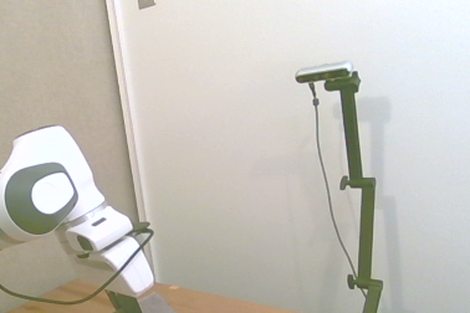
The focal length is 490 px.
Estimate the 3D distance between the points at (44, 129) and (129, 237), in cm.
18.3
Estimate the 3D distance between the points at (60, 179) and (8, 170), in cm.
6.4
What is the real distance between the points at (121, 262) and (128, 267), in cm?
1.2
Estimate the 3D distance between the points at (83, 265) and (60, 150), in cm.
19.7
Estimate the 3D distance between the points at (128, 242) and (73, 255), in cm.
16.1
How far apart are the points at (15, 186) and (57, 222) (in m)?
0.07
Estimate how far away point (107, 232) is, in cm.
64.9
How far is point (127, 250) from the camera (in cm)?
65.4
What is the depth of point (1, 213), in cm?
58.6
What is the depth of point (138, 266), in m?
0.66
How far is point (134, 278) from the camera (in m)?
0.65
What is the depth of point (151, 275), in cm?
66.5
